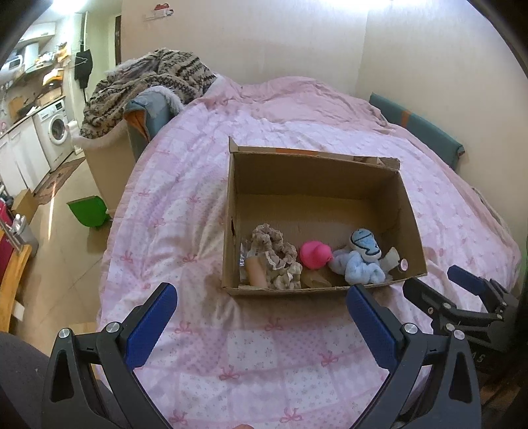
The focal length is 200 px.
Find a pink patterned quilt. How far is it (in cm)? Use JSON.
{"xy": [292, 362], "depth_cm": 21.3}
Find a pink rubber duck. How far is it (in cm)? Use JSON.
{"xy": [314, 253], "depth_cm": 29.3}
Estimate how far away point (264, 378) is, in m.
0.197
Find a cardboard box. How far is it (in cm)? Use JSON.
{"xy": [310, 195], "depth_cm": 37.1}
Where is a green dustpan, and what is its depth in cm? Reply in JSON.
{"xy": [88, 210], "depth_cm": 80.1}
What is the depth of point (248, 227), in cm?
33.7
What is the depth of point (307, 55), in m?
1.272
